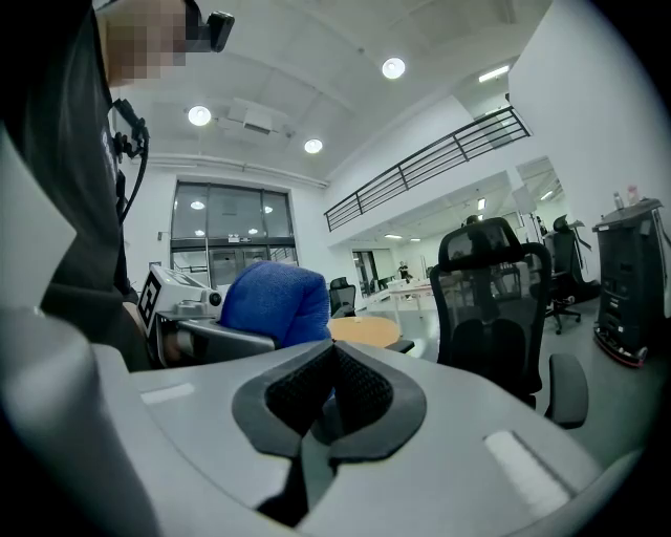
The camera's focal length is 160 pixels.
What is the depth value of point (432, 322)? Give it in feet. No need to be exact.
9
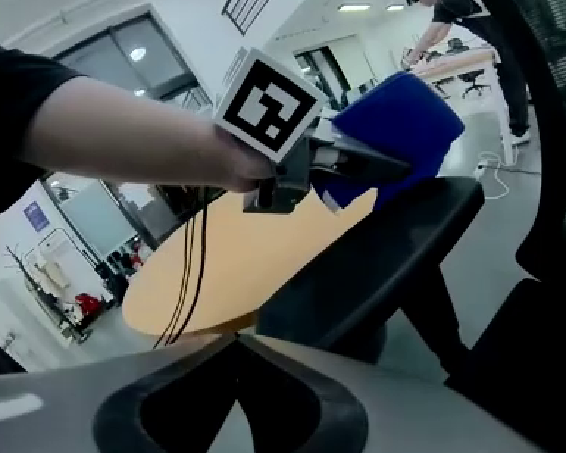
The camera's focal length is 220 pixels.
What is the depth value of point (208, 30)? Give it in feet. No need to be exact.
11
